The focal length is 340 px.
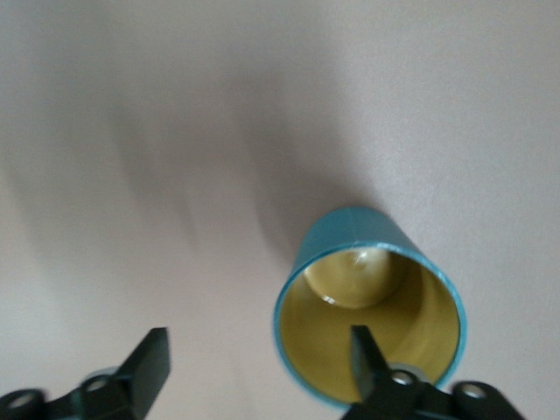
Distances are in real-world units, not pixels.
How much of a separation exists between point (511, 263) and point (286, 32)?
0.681 ft

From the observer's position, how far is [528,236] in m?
0.214

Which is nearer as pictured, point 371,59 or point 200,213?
point 371,59

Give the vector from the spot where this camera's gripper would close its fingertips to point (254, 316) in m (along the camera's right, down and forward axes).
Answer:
(-0.010, 0.018, 0.088)

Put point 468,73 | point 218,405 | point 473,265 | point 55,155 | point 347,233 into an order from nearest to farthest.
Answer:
point 347,233 < point 468,73 < point 473,265 < point 55,155 < point 218,405

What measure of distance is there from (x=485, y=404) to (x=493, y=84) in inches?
7.23

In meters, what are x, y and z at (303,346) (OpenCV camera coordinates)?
(0.011, 0.070, 0.174)

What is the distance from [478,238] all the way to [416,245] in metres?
0.039

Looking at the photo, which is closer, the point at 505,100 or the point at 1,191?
the point at 505,100

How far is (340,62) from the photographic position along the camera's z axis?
0.690ft

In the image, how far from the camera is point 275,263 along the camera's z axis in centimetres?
24.1

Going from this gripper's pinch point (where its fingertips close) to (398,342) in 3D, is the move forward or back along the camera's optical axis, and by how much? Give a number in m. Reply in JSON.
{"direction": "forward", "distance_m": 0.019}

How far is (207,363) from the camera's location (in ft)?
0.870

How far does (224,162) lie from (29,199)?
0.160 metres

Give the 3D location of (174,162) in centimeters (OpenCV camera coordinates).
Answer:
(-7.5, -3.4, 23.8)

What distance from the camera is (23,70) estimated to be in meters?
0.240

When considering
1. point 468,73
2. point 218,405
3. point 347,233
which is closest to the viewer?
point 347,233

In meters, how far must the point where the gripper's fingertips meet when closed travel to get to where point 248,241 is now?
0.087

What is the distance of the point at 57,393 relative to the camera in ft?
0.959

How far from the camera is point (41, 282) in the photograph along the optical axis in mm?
273

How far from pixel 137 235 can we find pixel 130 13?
0.501ft

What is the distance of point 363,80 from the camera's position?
21.0cm

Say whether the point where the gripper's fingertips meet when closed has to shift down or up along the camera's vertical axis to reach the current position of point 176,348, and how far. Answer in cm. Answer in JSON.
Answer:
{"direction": "down", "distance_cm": 4.9}

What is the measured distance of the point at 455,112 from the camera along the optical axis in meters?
0.207

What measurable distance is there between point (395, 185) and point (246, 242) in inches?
4.29

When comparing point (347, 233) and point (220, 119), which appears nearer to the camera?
point (347, 233)

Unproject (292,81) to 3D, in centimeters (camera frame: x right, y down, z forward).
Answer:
(0.7, -8.3, 21.6)
